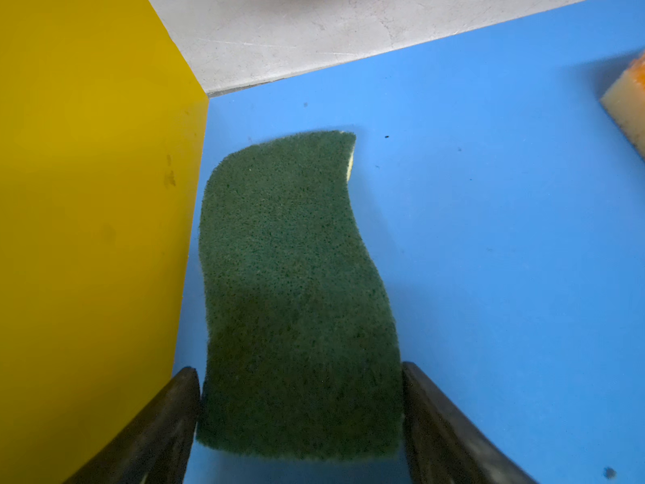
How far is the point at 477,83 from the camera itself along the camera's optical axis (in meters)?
0.14

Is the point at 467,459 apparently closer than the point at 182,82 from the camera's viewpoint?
Yes

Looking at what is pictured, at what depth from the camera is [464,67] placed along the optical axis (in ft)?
0.48

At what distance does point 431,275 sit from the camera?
114 mm

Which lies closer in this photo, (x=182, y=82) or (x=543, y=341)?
(x=543, y=341)

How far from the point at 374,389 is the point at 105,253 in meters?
0.10

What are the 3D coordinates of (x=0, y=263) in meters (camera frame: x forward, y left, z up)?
(0.060, 0.081, -0.005)

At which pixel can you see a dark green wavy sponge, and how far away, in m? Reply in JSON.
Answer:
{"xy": [288, 272], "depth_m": 0.104}

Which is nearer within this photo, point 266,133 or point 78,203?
point 78,203

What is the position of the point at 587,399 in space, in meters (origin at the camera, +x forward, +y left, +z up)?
(0.096, -0.082, -0.046)

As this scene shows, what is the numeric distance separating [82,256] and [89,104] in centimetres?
5.0

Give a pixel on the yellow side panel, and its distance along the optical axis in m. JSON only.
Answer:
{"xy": [57, 210], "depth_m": 0.074}

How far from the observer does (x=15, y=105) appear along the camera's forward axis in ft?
0.21

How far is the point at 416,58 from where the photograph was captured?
0.506 ft

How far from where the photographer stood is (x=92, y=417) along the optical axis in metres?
0.08

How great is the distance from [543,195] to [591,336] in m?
0.05

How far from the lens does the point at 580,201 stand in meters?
0.12

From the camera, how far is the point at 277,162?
12.8 centimetres

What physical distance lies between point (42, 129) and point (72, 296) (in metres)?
0.05
